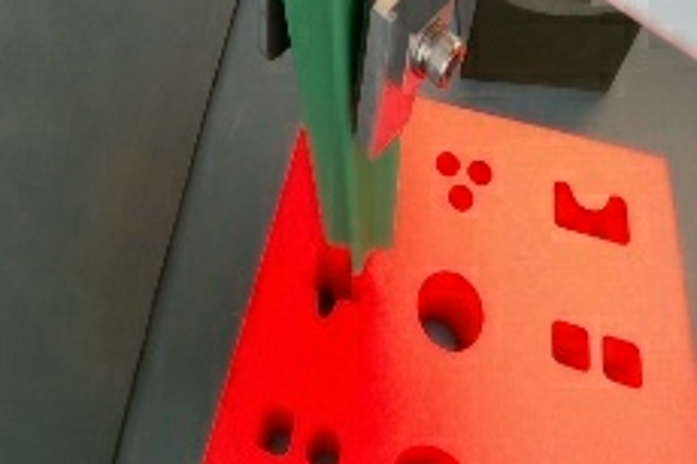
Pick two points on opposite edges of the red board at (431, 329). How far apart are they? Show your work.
Physical size ≈ 23.4 cm
Endpoints: (243, 329), (686, 329)
Apparent size = 686 - 243 = 443 px
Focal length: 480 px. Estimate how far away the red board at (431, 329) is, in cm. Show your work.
Distance from the camera = focal length × physical size / apparent size = 480 × 23.4 / 443 = 25.4 cm
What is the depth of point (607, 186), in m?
0.288
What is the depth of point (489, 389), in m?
0.239
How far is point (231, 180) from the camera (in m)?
0.367
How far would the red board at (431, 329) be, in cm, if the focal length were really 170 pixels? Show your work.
Distance from the camera = focal length × physical size / apparent size = 170 × 23.4 / 443 = 9.0 cm
